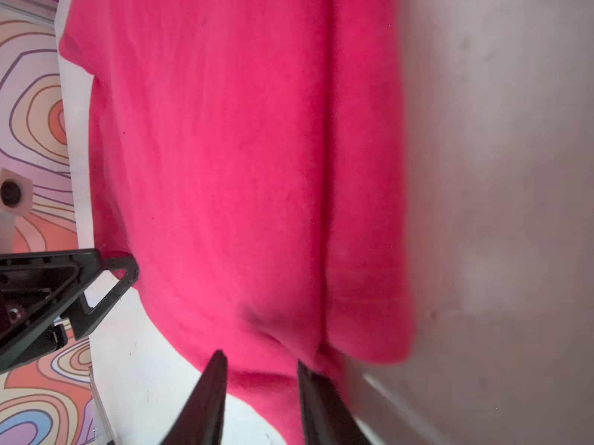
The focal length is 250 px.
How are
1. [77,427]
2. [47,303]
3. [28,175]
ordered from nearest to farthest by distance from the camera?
1. [47,303]
2. [28,175]
3. [77,427]

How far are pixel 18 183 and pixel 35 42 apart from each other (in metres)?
0.465

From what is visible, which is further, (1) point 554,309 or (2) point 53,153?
(2) point 53,153

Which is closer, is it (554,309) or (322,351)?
(554,309)

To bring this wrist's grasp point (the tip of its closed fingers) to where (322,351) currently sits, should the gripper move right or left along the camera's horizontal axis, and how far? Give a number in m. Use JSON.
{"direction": "right", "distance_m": 0.023}

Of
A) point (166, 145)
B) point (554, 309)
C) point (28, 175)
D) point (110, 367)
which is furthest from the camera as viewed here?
point (28, 175)

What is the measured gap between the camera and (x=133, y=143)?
0.130 meters

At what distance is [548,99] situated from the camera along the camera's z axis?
5.3 centimetres

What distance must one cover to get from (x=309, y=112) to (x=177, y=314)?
0.136 metres

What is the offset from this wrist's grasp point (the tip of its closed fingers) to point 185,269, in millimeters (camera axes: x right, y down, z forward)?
(-43, -27, 29)

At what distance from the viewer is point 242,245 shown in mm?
90

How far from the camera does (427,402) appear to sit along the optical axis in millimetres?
75

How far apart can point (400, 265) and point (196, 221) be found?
7.9 centimetres

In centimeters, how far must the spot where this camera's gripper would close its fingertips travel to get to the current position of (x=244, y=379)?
3.4

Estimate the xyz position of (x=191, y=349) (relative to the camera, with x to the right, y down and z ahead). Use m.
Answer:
(-0.065, 0.073, 0.146)

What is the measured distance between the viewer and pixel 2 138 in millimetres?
398

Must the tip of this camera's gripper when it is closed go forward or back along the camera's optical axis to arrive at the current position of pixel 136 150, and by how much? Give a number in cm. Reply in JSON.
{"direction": "forward", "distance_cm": 3.7}

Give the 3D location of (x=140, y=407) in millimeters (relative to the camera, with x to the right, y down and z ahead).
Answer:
(-182, 203, 269)

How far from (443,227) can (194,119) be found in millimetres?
87

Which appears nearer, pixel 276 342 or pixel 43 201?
pixel 276 342

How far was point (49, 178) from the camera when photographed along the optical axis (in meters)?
0.459

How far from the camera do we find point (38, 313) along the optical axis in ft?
0.451

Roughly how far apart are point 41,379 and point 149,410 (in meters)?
0.494

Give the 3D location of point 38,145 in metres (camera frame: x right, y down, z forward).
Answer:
(-0.529, -0.148, 0.440)

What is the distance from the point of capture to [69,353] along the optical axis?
1.708ft

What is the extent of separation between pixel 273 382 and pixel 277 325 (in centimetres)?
3.6

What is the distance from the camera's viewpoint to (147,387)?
0.242 metres
